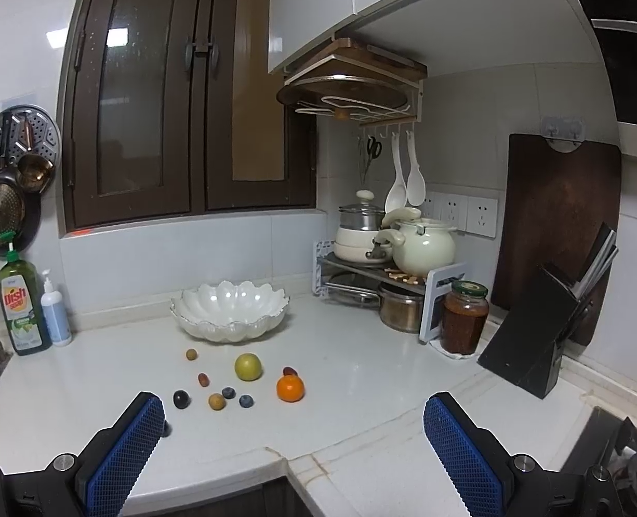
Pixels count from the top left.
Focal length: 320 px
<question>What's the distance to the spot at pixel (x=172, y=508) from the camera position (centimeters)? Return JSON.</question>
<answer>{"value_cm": 25.8}</answer>
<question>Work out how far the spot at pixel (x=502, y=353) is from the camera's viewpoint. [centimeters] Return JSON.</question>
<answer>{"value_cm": 50.5}</answer>
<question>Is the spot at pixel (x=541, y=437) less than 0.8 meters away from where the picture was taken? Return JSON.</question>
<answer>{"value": true}</answer>
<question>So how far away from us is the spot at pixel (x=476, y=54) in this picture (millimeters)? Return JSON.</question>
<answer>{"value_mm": 562}</answer>
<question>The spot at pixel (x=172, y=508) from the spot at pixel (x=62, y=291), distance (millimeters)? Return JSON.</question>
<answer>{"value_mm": 646}</answer>
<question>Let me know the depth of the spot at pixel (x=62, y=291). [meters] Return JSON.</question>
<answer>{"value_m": 0.624}</answer>
